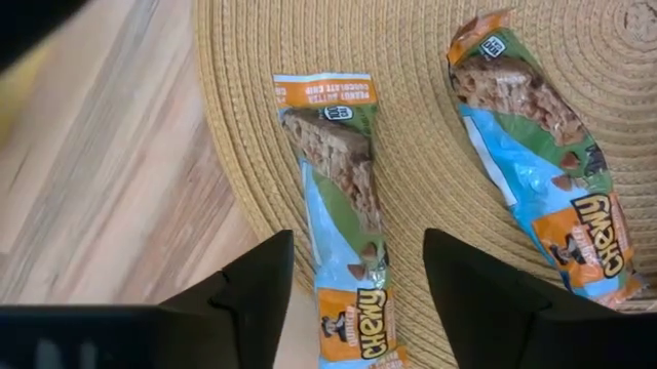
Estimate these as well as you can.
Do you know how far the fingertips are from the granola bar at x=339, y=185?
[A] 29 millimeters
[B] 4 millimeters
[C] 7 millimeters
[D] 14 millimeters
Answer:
[A] 29 millimeters
